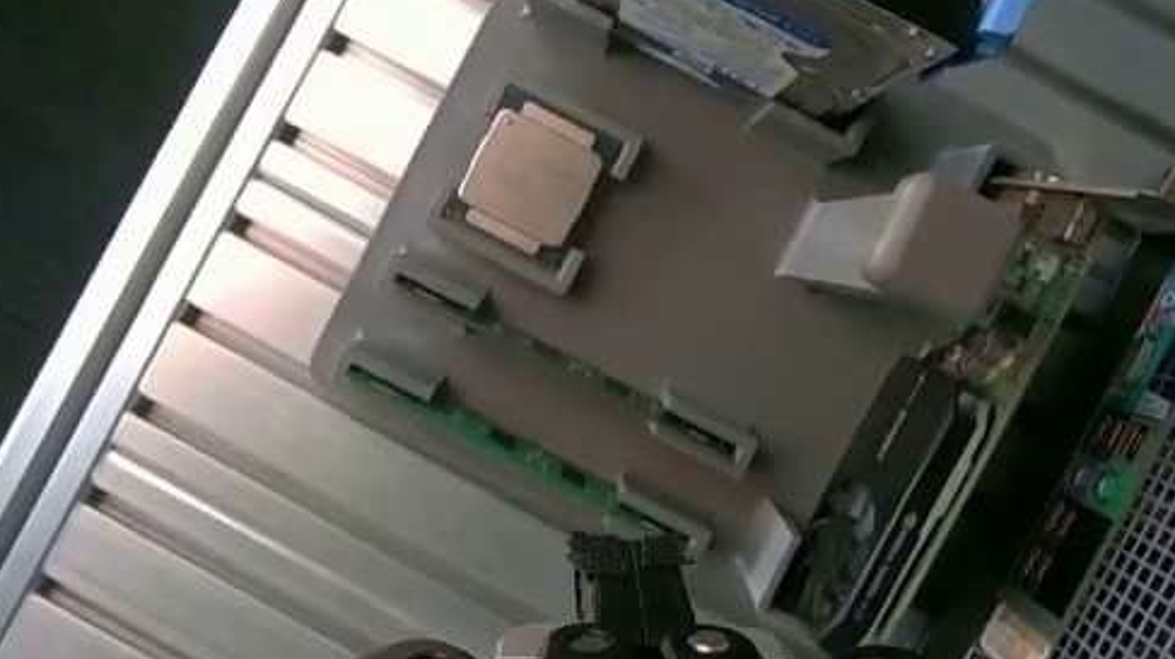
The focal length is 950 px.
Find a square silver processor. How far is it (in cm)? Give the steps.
Location: (529, 175)
Edges: (474, 158), (582, 212)
Apparent size = √((582 - 474)² + (212 - 158)²) = 121 px
Actual size ≈ 4.4 cm
Depth = focal length · actual size / apparent size = 950 · 4.4 / 121 = 34.5 cm
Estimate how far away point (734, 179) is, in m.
0.36
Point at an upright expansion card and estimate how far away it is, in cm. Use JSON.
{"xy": [944, 442], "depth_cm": 28.1}
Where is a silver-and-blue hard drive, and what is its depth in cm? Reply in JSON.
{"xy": [737, 22], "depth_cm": 26.5}
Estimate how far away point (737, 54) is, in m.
0.29
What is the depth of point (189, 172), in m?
0.37
